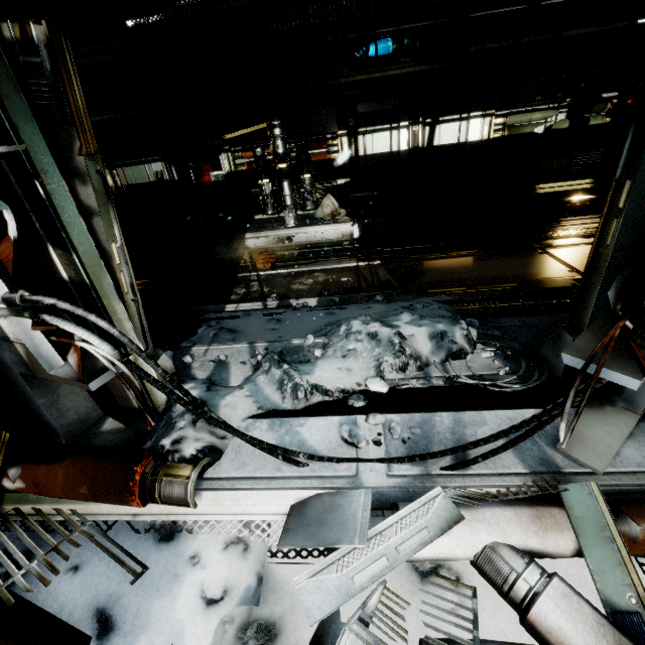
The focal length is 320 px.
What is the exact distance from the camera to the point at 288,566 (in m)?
1.97

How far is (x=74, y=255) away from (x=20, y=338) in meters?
0.61

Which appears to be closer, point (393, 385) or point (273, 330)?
point (393, 385)

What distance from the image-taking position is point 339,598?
1.52 metres

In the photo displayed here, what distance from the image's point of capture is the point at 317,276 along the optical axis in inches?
255

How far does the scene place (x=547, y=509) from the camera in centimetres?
176

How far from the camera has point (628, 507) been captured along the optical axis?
171 cm

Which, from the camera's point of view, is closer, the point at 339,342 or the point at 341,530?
the point at 341,530

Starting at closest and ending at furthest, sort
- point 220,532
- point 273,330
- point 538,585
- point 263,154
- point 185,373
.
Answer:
point 538,585 → point 220,532 → point 185,373 → point 273,330 → point 263,154

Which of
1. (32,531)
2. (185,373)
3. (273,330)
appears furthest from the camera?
(273,330)

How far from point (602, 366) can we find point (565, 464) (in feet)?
3.10

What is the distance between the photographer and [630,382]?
1.39m

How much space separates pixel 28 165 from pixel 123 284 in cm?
90

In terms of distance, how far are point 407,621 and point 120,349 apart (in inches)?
101

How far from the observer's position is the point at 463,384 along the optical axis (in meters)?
2.72

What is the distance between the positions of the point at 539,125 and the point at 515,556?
10.4 meters

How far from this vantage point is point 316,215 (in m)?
9.28

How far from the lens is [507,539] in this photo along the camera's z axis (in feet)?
5.61

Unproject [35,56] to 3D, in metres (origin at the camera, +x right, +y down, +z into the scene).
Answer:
(-1.59, -1.47, 1.79)

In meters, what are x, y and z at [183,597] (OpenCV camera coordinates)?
(-0.78, 1.56, 1.83)

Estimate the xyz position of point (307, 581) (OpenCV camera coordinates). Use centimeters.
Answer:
(-7, 126, 158)

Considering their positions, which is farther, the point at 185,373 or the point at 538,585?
the point at 185,373

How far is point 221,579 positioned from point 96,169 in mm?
2693
